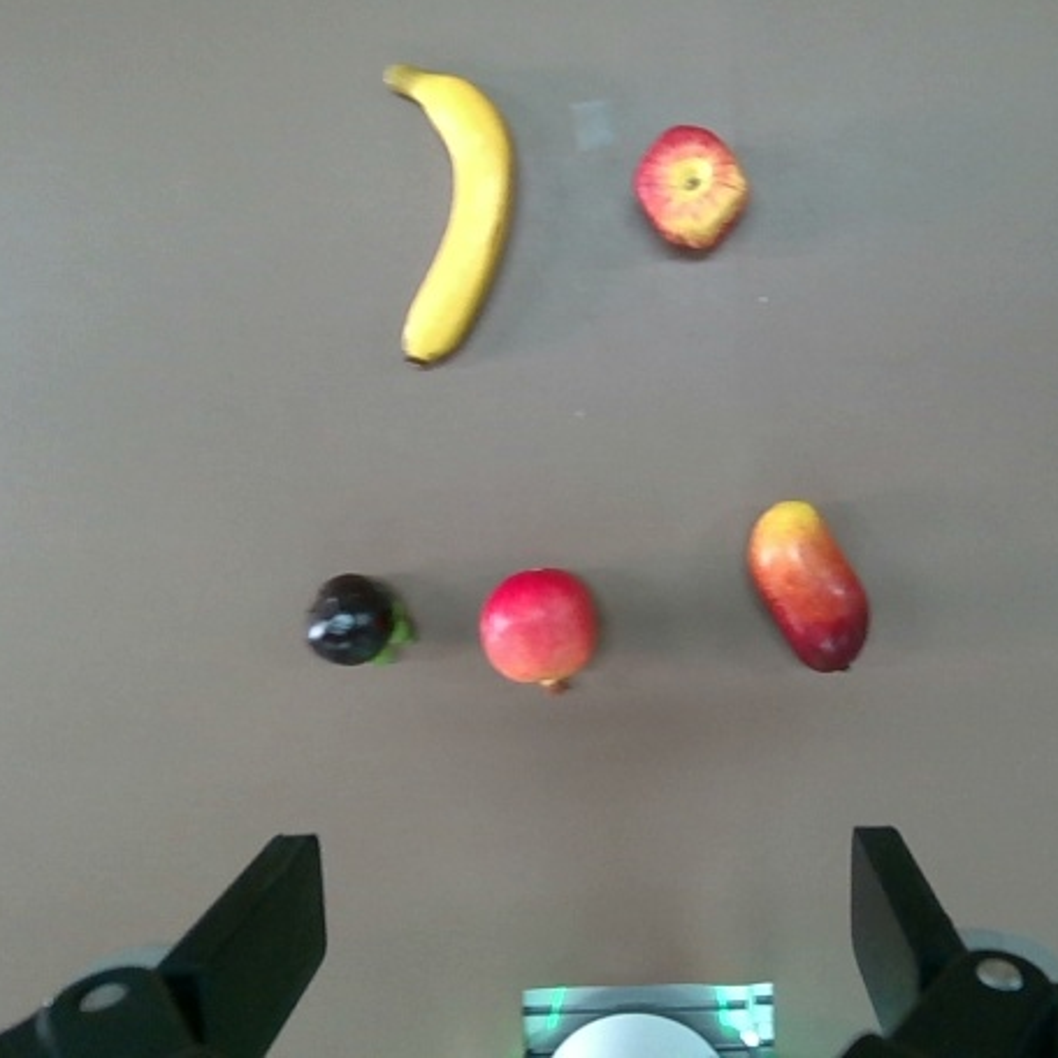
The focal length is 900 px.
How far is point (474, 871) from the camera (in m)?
0.688
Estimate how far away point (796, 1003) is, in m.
0.703
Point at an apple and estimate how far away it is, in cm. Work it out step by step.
Location: (692, 186)
Endpoints: (651, 147), (730, 226)
Apparent span = sqrt((730 - 651)**2 + (226 - 147)**2) = 112 px
Actual span ~ 6.7 cm
Distance = focal length * actual span / apparent span = 900 * 6.7 / 112 = 53.8 cm
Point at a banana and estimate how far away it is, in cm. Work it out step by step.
Location: (465, 117)
Endpoints: (445, 76), (464, 335)
Apparent span = sqrt((464 - 445)**2 + (335 - 76)**2) = 260 px
Actual span ~ 16.3 cm
Distance = focal length * actual span / apparent span = 900 * 16.3 / 260 = 56.4 cm
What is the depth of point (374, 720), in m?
0.667
